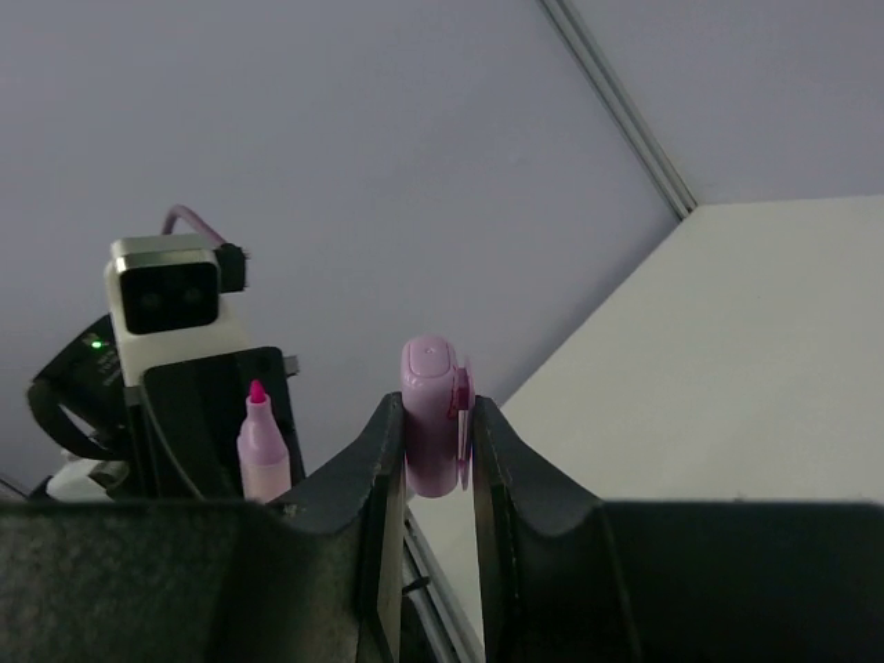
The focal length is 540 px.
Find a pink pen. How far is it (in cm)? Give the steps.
Pixel: (265, 468)
Edges: (238, 443), (282, 438)
Apparent size = sqrt((282 - 238)**2 + (443 - 438)**2) = 44 px
Actual size ~ 1.4 cm
Distance = focal length * actual size / apparent size = 540 * 1.4 / 44 = 17.2 cm
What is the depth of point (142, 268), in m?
0.231
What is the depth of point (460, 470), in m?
0.154
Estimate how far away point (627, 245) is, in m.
0.934
